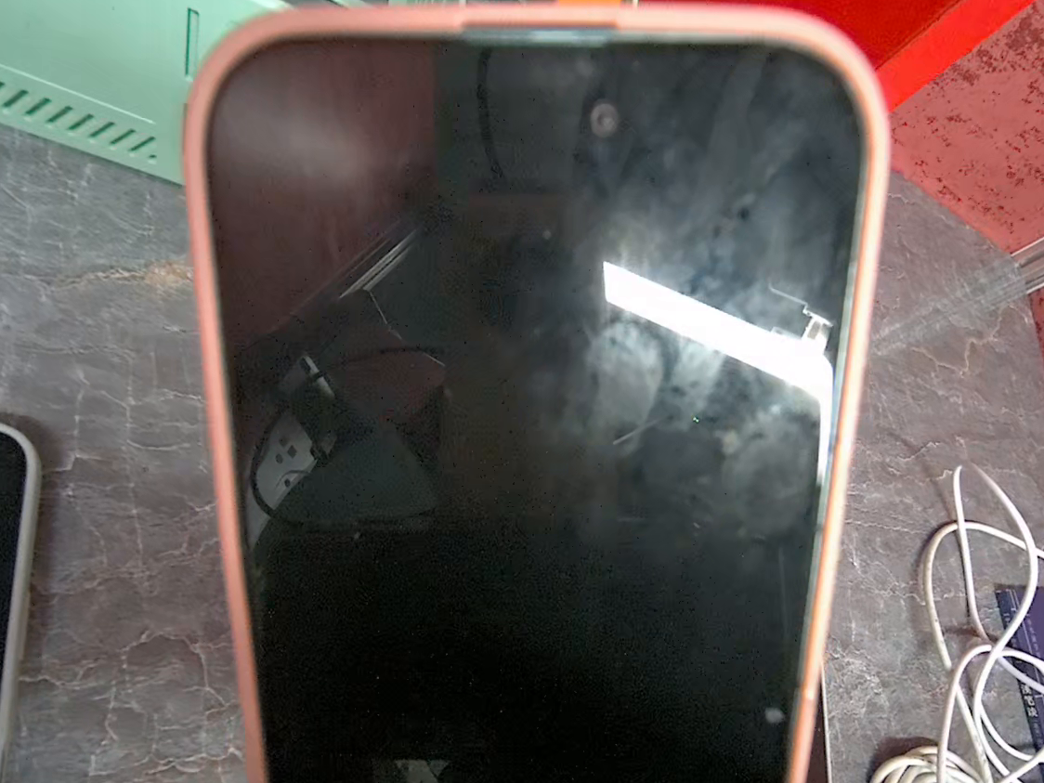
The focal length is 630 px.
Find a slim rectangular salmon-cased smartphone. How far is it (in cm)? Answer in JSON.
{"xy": [537, 221], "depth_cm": 6.7}
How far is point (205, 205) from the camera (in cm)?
6.7
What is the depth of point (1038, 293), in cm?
70.7
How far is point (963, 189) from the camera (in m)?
0.643
